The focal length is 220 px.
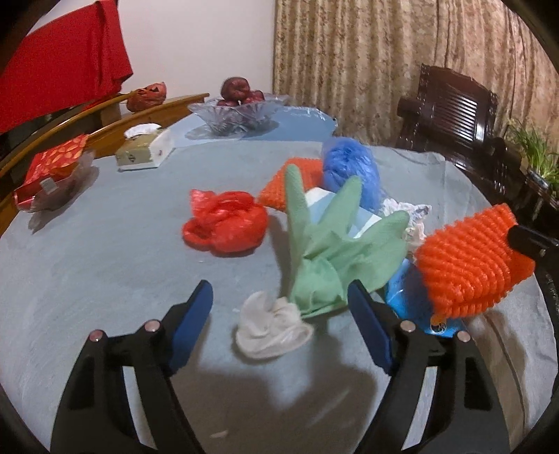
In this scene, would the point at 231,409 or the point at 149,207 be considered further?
the point at 149,207

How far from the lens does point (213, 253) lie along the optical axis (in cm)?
19.8

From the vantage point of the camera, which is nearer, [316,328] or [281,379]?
[281,379]

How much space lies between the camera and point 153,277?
17.4 centimetres

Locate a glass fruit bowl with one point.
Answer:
[241,111]

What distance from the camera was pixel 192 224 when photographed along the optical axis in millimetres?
200

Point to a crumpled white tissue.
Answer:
[270,330]

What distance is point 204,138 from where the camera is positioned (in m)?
0.501

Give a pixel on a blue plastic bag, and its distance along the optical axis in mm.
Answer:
(351, 171), 205 mm

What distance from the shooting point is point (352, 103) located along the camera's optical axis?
5.800 feet

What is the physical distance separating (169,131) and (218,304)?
404 mm

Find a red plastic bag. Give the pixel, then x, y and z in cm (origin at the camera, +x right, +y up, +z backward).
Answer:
(223, 225), at (-4.9, 0.4, -18.2)

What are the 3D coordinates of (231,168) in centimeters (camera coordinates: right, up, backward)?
(-8.0, 9.9, -33.2)

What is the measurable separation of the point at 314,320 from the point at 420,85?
6.170ft

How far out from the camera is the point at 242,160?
351 mm

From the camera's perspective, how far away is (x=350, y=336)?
13.4 cm

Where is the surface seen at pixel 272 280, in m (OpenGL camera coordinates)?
(-0.007, -0.042, -0.175)

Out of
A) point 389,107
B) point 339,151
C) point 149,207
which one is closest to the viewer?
point 339,151

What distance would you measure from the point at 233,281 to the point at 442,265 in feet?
0.538

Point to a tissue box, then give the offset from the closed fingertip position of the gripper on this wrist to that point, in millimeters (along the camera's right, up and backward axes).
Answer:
(145, 148), offset (-264, 193, -206)

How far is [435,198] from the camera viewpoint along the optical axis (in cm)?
27.1

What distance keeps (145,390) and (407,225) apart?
19.8cm

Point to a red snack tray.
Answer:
[52, 171]
